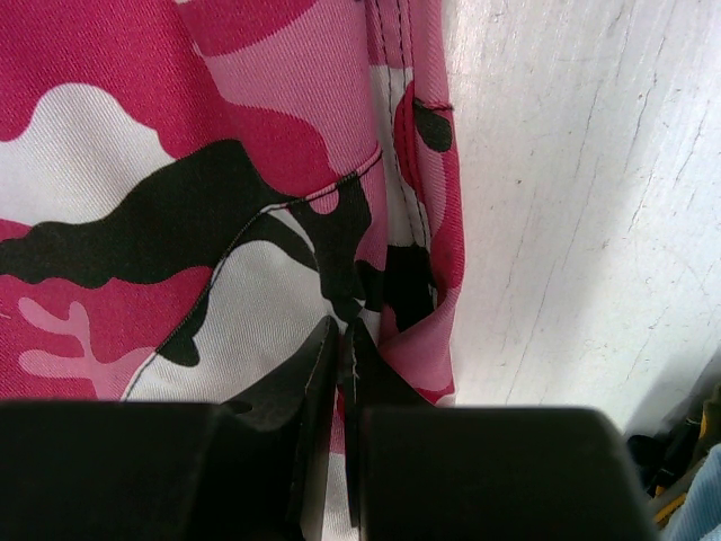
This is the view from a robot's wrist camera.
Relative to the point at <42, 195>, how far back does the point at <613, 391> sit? 6.2 cm
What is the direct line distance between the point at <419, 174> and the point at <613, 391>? 12.6 cm
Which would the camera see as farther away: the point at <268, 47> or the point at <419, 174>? The point at <419, 174>
